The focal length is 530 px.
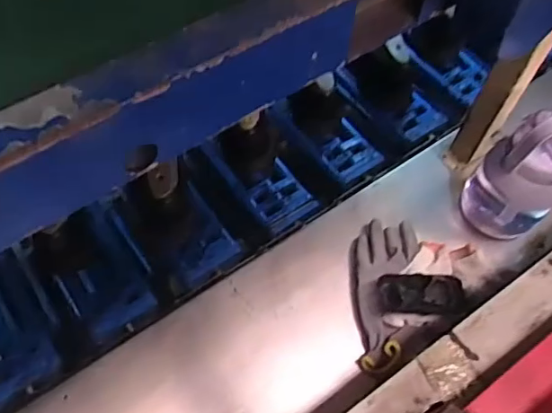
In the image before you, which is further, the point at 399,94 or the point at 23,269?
the point at 399,94

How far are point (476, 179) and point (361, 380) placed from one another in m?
0.332

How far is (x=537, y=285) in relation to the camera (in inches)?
21.91

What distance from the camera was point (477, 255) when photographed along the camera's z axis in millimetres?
712

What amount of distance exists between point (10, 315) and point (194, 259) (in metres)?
0.253

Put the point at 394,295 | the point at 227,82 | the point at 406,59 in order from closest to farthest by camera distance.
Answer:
1. the point at 227,82
2. the point at 394,295
3. the point at 406,59

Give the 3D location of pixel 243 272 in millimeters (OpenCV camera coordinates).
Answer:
(-45, 91, 721)

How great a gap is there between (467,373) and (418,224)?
330 millimetres

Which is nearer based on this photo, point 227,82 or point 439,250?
point 227,82

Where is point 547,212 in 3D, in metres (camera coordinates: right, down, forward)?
(0.380, 0.008, 0.738)

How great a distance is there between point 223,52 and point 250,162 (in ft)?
1.525

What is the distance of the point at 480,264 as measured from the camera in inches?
27.94

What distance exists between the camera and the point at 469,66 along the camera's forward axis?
3.158 ft

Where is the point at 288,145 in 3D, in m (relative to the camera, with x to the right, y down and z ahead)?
(0.020, -0.099, 0.856)

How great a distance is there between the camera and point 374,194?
0.804 metres

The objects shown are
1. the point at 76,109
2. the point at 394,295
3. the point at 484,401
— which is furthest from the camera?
the point at 394,295

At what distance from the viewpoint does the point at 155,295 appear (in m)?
0.727

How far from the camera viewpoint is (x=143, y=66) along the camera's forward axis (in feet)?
1.128

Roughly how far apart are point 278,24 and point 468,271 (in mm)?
484

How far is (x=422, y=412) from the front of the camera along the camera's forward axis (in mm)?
492

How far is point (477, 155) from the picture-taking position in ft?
2.607

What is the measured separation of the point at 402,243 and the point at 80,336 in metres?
0.453
